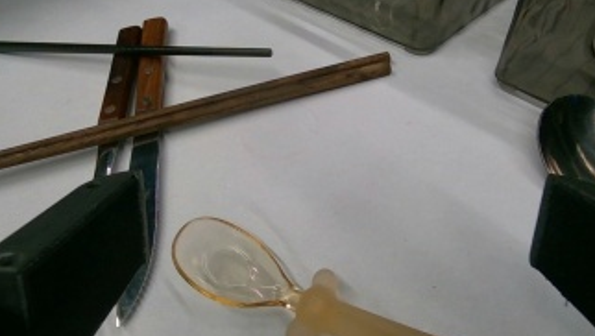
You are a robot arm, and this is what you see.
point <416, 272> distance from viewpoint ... 145 millimetres
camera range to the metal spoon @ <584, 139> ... 156 millimetres
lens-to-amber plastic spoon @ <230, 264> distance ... 154 millimetres
